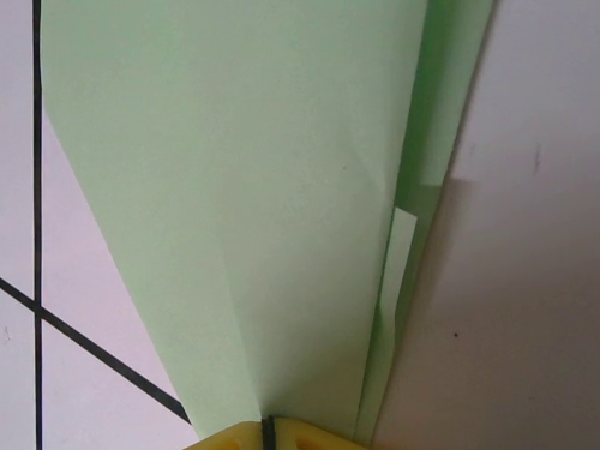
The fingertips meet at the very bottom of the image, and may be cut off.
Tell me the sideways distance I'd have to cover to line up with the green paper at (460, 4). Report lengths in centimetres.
right: 2.3
